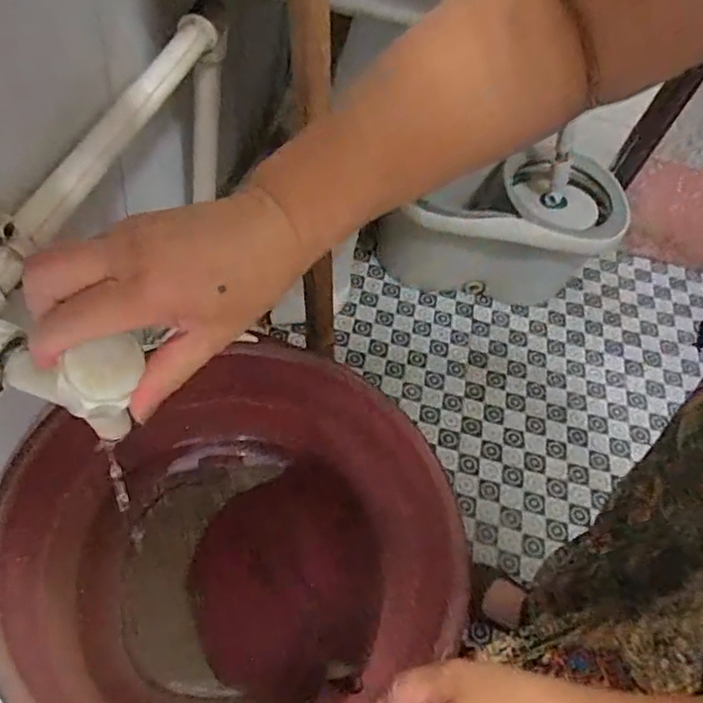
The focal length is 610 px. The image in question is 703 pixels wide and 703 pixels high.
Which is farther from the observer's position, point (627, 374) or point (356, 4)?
point (627, 374)

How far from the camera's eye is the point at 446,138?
12.12 inches

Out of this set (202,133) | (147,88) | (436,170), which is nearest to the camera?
(436,170)

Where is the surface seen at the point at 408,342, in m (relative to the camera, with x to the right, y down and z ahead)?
(0.104, -0.017, 1.203)

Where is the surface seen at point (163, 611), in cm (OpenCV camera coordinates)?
(-16.2, 22.2, 50.1)

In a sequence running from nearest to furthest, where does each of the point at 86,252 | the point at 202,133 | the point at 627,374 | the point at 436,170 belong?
the point at 86,252 → the point at 436,170 → the point at 202,133 → the point at 627,374

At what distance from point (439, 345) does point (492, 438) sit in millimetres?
209

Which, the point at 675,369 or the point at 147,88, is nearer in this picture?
the point at 147,88

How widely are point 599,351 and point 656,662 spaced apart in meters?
0.83

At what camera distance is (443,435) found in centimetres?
110.0

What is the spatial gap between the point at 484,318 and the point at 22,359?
107.9 cm

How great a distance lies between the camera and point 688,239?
1.58 m

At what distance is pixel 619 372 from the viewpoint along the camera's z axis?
126.7 cm

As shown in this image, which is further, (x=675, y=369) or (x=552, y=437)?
(x=675, y=369)

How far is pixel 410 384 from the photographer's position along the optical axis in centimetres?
114.5

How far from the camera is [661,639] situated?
1.794 feet

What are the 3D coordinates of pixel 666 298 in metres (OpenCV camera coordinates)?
(0.666, -0.113, 1.413)

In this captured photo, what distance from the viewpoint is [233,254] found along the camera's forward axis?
26.1cm

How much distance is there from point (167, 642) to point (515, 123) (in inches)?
18.09

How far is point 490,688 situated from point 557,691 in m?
0.03

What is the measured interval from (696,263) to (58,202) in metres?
1.52

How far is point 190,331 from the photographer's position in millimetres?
274

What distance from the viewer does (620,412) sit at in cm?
121.1
